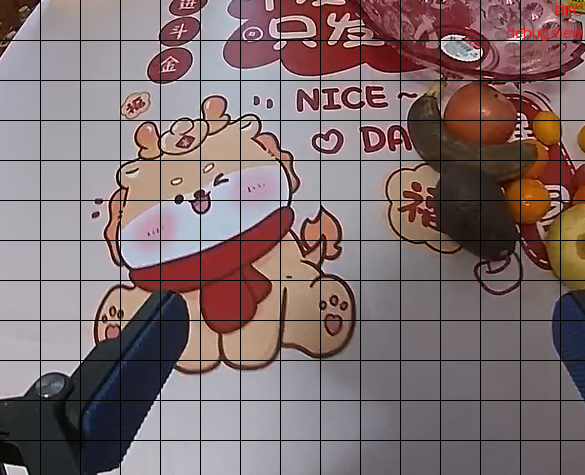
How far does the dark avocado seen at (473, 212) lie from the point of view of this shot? around 307 mm
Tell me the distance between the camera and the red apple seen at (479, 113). around 342 mm
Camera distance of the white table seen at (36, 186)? around 394 mm
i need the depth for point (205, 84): around 444 mm
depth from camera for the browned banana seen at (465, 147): around 339 mm
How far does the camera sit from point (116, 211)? around 375 mm
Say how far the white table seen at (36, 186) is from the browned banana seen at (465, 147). around 419 mm
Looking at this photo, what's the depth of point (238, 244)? around 354 mm
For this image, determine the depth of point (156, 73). around 460 mm
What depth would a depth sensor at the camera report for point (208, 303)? around 332 mm
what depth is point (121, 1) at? around 549 mm
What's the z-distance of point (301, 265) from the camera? around 343 mm
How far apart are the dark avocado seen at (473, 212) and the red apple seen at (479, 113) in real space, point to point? around 99 mm
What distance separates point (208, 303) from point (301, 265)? around 79 mm
